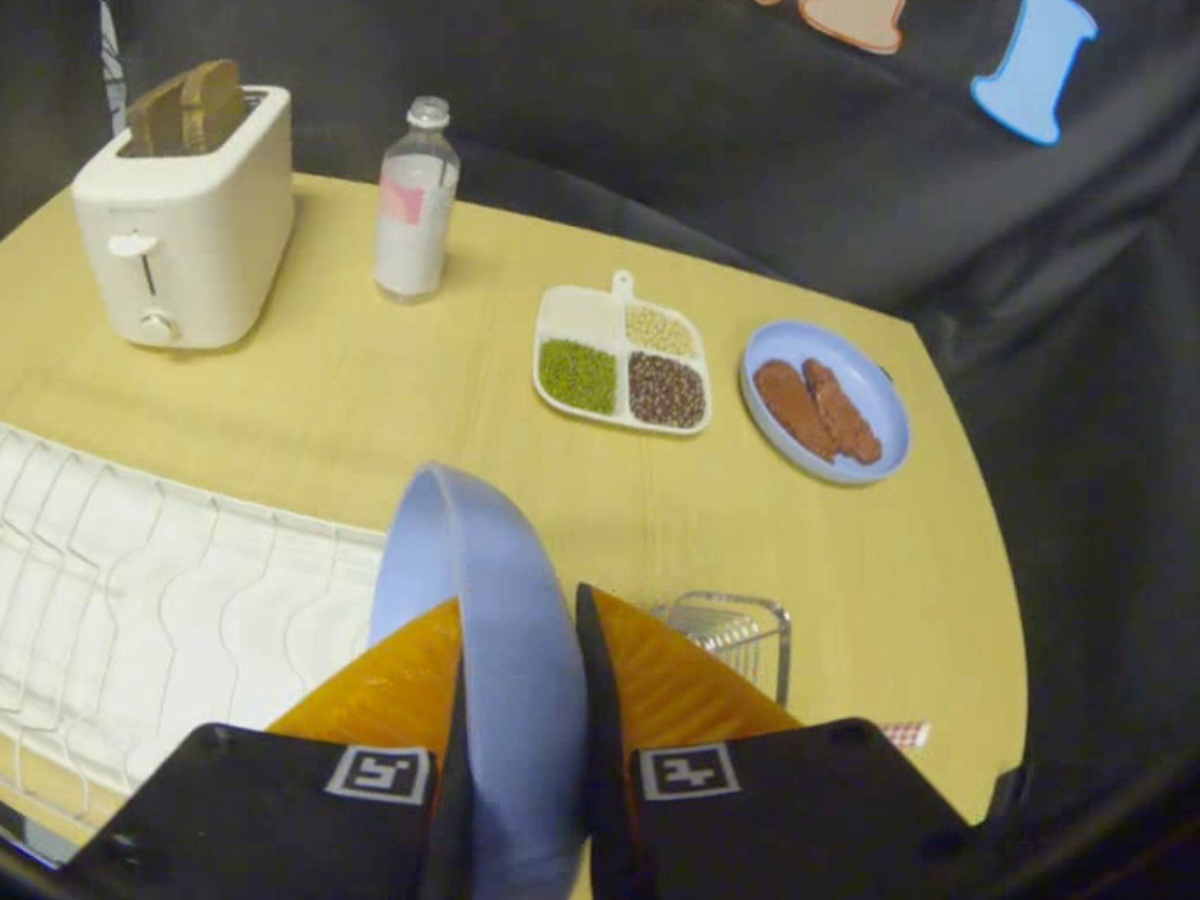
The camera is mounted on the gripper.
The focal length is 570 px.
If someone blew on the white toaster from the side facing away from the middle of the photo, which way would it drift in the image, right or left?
right
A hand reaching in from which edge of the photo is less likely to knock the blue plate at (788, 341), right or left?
left
